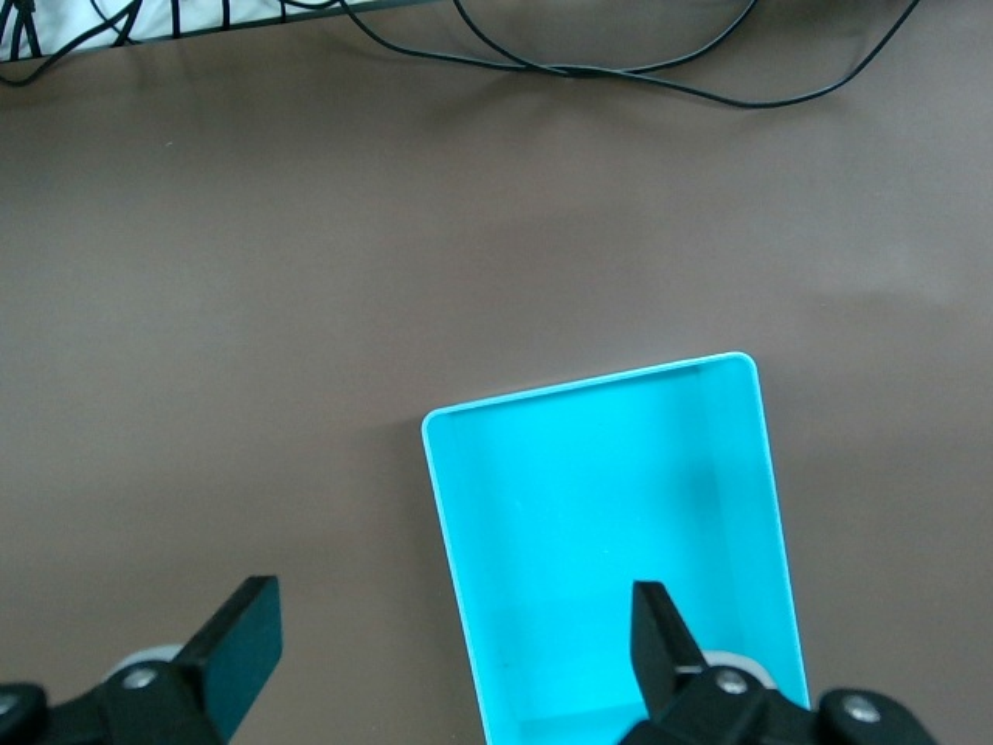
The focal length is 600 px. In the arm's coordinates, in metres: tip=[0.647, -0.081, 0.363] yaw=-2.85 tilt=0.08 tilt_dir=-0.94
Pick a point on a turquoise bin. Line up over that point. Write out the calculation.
Turquoise bin: pixel (587, 488)
Where the gripper would land: (495, 425)
Error right in the image: about 0.079 m
Error up in the image: about -0.055 m
Image right, in the arm's axes = (cos(yaw), sin(yaw)) = (cos(-2.85), sin(-2.85)) = (-0.958, -0.287)
Image up, in the arm's axes = (-sin(yaw), cos(yaw)) = (0.287, -0.958)
Move = error right * image right + error up * image up = 0.079 * (-0.958, -0.287) + (-0.055) * (0.287, -0.958) = (-0.091, 0.030) m
Goal = tip + move = (0.647, -0.081) + (-0.091, 0.030) = (0.556, -0.051) m
Length of the move = sqrt((-0.091)^2 + 0.030^2) = 0.096 m
Lined up to begin with (within 0.02 m)? 0.096 >= 0.02, so no
